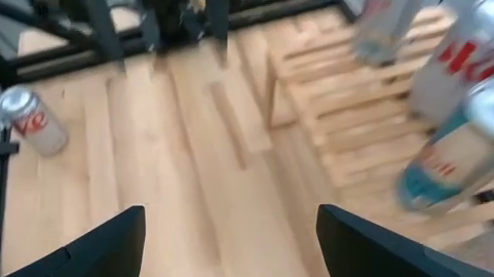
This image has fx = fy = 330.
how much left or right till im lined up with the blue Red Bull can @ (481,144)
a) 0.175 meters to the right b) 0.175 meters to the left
a
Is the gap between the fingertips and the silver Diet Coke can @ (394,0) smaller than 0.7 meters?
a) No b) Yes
b
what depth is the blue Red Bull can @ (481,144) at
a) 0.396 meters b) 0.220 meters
b
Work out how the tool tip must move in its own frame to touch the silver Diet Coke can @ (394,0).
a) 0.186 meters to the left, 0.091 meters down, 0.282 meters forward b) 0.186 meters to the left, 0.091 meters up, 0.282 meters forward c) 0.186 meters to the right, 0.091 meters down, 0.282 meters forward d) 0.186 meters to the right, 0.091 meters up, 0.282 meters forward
d
